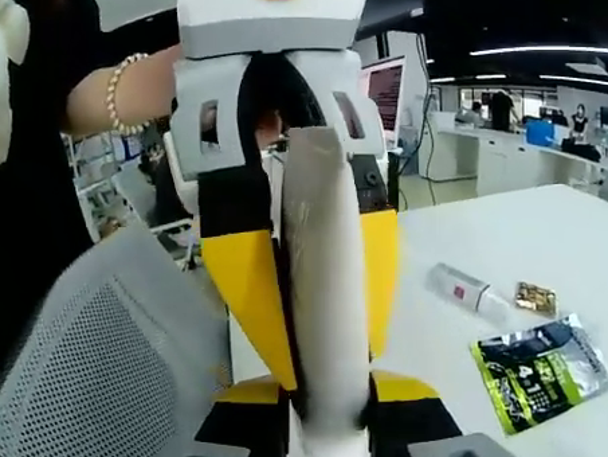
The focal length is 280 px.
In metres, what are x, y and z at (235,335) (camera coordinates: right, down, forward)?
(-0.084, 0.126, 0.317)

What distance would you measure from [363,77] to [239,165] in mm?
817

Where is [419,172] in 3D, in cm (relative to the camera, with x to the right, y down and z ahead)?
(164.5, -82.9, 380.3)

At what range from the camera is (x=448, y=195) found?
9.817ft

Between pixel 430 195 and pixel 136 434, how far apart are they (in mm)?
3362

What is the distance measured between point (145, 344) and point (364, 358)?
0.22m

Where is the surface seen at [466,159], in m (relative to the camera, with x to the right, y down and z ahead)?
(2.237, -1.013, 3.419)

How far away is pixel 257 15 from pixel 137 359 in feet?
0.81

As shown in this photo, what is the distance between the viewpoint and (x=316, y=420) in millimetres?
79

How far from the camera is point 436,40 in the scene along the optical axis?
4038 millimetres

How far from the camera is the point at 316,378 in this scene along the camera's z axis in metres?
0.07

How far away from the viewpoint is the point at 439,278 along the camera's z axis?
334 millimetres

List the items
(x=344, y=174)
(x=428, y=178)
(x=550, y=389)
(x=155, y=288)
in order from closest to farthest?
1. (x=344, y=174)
2. (x=550, y=389)
3. (x=155, y=288)
4. (x=428, y=178)

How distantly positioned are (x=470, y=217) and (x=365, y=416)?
594 mm

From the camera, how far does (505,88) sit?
4.13 m

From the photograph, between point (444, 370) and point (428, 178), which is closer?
point (444, 370)

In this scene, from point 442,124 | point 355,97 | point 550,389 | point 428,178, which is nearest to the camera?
point 355,97

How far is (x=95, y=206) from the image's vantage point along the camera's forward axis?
3.76 m

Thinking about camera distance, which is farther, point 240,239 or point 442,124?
point 442,124

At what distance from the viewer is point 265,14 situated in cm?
8.6

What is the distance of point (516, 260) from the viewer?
14.49 inches

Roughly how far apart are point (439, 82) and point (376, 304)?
231.61 inches

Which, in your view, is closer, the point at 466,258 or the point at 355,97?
the point at 355,97
